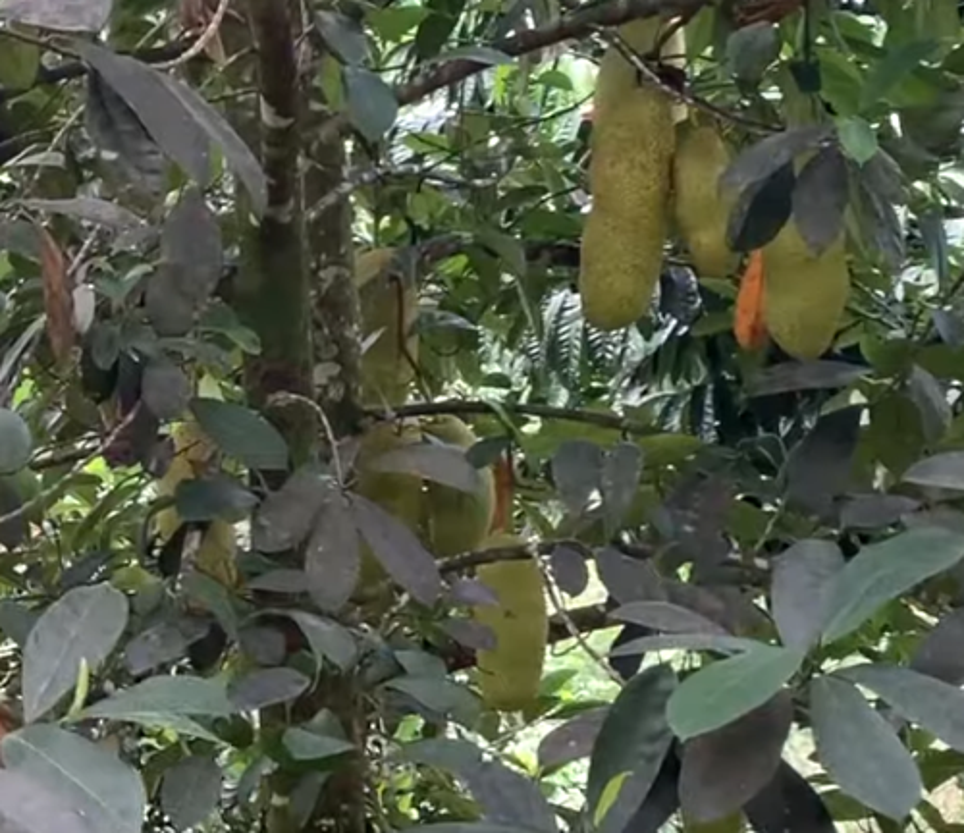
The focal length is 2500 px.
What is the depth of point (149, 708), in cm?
221.5
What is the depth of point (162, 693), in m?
2.239
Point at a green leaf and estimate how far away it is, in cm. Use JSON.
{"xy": [164, 700], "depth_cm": 222.8}
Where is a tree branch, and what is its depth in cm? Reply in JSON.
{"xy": [519, 411], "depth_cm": 339.9}
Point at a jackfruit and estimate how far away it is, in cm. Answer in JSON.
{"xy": [625, 186], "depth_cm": 317.9}
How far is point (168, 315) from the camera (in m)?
2.832
